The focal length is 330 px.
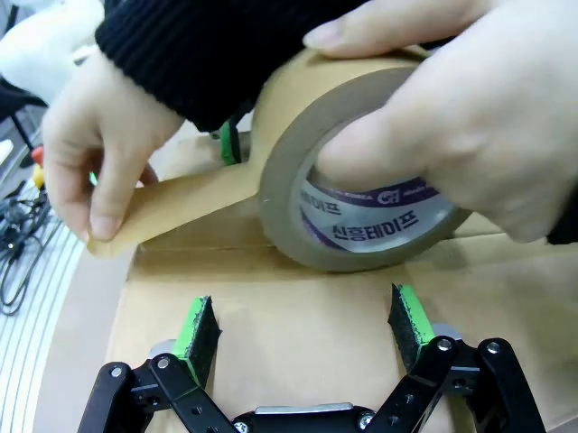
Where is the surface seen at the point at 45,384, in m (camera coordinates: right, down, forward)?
(-0.252, 0.168, 0.254)

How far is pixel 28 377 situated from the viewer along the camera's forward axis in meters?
0.410

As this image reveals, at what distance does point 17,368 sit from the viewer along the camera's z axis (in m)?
0.423

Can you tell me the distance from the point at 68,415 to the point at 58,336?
100 mm

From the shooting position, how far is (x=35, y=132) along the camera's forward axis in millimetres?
2814

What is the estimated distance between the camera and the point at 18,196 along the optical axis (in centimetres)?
76.2

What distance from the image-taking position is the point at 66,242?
0.613 metres

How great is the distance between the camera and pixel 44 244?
613mm

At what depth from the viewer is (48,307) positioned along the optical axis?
0.513 metres

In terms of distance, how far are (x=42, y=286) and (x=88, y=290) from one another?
13.52 inches

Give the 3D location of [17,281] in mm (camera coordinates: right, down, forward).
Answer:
(-608, 126, 569)

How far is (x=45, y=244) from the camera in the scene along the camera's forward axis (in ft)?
2.035

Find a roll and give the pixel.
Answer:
[379, 225]
